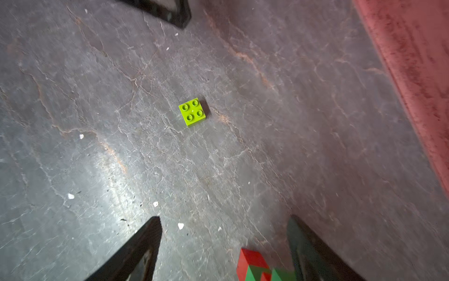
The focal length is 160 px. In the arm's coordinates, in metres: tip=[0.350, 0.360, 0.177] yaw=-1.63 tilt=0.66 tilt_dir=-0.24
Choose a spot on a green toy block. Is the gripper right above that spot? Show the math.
Green toy block: pixel (192, 112)
Going straight down, the gripper lands at: (208, 191)
Gap right in the image ≈ -0.029 m
Gap up in the image ≈ 0.111 m
Image right, in the arm's axes = (cos(yaw), sin(yaw)) = (cos(-1.63), sin(-1.63)) = (-0.059, -0.998)
Image up, in the arm's axes = (-sin(yaw), cos(yaw)) = (0.998, -0.059)
Move = gap right * image right + gap up * image up = -0.029 * (-0.059, -0.998) + 0.111 * (0.998, -0.059) = (0.112, 0.022) m
Goal = tip + move = (0.350, 0.360) + (0.112, 0.022) = (0.462, 0.382) m
Length of the move = sqrt(0.112^2 + 0.022^2) = 0.114 m
Lined up (within 0.02 m)? 0.114 >= 0.02, so no
